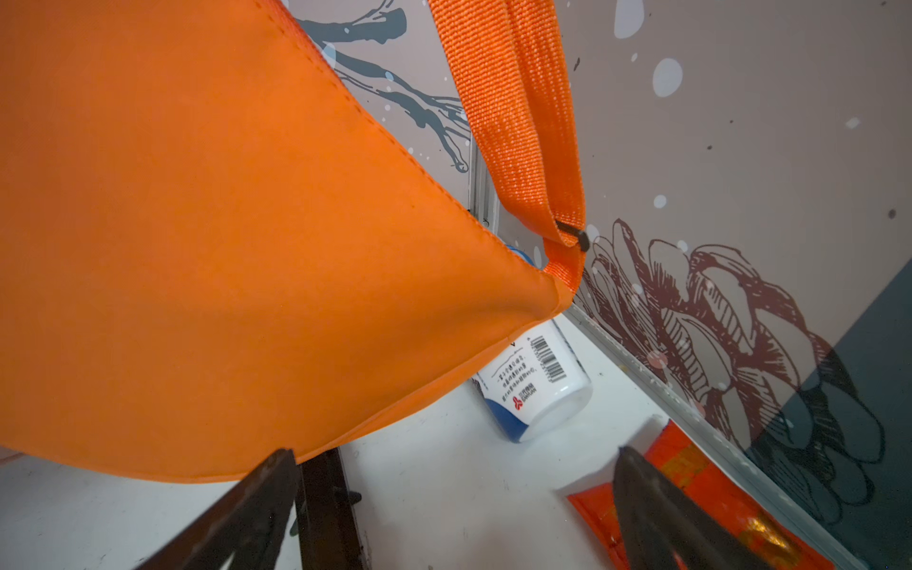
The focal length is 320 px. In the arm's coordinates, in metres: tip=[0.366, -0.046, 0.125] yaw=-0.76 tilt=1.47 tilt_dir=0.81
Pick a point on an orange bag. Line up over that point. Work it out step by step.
Orange bag: at (242, 305)
Where the gripper would land: below the picture
Offset right in the picture ≈ -0.070 m
Offset up in the picture ≈ 0.031 m
Picture right, in the arm's axes = (cos(yaw), sin(yaw)) = (cos(-0.76), sin(-0.76)) = (0.725, -0.689)
Picture up, in the arm's axes = (-sin(yaw), cos(yaw)) = (0.689, 0.725)
Move = offset right × picture right + offset up × picture up = -0.070 × (0.725, -0.689) + 0.031 × (0.689, 0.725) = (-0.029, 0.071) m
New position = tip + move = (0.366, -0.046) + (-0.029, 0.071) = (0.337, 0.025) m
Distance to move = √((-0.029)² + 0.071²) = 0.077 m
Lined up before the move (within 0.02 m)? 0.077 ≥ 0.02, so no
